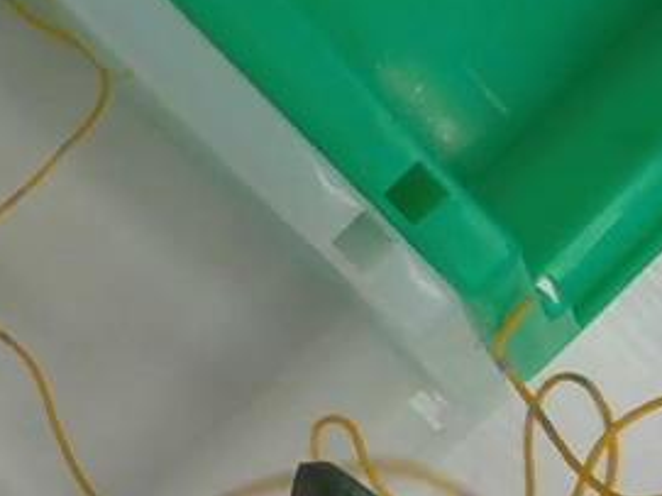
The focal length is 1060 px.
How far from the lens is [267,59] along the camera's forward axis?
0.500 ft

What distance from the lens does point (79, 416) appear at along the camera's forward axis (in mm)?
231

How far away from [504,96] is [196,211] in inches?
2.71

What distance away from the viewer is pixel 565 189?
0.693ft

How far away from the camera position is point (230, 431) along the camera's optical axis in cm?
23.9

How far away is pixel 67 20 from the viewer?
0.711 ft

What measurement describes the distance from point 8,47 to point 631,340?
15.2 centimetres

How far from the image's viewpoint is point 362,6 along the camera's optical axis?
23.0 cm

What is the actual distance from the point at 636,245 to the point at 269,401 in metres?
0.08

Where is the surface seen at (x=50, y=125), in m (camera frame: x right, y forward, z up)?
(-0.059, 0.220, 0.026)

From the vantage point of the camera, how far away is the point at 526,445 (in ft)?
0.83

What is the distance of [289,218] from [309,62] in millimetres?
23

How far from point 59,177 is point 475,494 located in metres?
0.12

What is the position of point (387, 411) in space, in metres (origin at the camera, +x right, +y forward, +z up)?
(0.012, 0.246, -0.037)

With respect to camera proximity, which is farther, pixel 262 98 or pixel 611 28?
pixel 611 28

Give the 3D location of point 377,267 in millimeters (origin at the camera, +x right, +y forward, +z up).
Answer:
(6, 162, -3)

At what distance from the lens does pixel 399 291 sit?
16.4 centimetres

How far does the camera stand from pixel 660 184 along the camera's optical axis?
7.97 inches

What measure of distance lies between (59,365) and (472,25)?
0.372 ft
